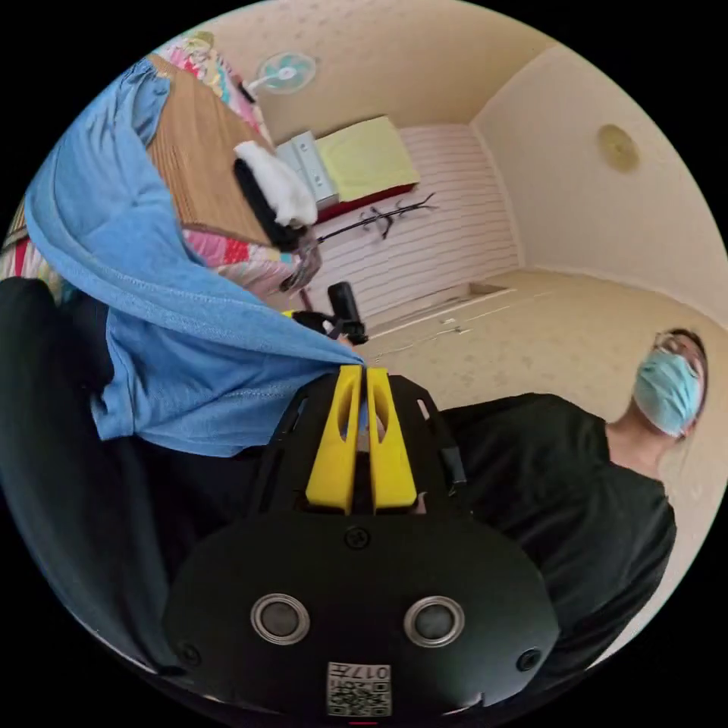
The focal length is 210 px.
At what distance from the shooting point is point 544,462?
0.171 metres

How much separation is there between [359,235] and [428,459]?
2.454 meters

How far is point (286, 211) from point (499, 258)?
264.5cm

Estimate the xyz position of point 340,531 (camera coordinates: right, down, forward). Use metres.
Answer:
(-0.008, 0.042, 0.047)

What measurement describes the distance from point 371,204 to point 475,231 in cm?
124.9

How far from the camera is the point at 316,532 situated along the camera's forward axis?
0.046 meters

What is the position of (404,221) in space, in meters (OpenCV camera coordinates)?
(0.378, -1.622, 1.958)

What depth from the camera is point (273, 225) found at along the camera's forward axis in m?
0.543

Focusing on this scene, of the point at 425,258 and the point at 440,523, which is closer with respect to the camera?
the point at 440,523

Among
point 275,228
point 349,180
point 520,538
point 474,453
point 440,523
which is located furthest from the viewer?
point 349,180

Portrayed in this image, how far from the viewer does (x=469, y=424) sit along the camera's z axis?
0.280 metres

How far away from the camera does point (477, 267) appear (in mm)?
2218

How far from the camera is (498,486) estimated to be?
0.571 ft

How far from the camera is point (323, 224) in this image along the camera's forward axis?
192.6 centimetres

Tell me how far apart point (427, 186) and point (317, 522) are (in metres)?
2.764

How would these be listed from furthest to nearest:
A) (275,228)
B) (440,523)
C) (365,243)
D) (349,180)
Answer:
1. (365,243)
2. (349,180)
3. (275,228)
4. (440,523)

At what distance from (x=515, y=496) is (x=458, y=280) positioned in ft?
8.647

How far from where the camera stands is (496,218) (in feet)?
6.262

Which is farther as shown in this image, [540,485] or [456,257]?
[456,257]

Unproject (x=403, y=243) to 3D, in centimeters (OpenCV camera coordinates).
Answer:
(36.7, -141.4, 208.0)

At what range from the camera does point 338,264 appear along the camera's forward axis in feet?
7.169

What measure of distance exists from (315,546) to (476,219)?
292.0 centimetres

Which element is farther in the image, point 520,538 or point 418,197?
point 418,197
